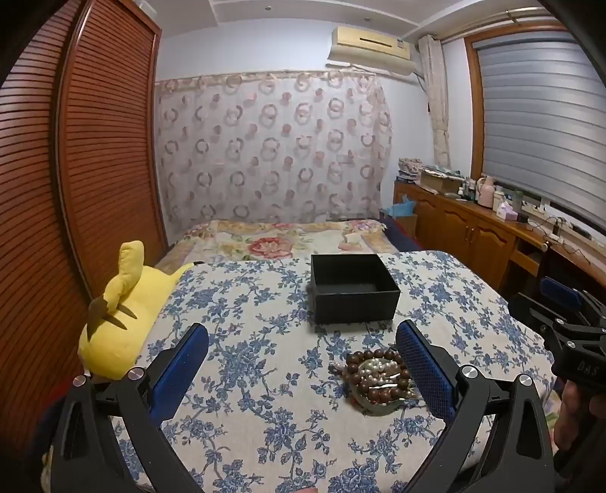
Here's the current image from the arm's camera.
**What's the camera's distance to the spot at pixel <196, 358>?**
Its depth is about 9.4cm.

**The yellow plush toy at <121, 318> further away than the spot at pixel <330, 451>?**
yep

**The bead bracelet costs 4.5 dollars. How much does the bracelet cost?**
The bracelet costs 4.5 dollars.

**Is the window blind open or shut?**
The window blind is shut.

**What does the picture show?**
A bedroom seen past gripper jaws, with a black box and a plate of brown and pale beads on a floral cloth, a yellow plush toy to the left, and a wooden cabinet by the window.

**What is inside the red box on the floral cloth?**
The box is black, and it looks empty.

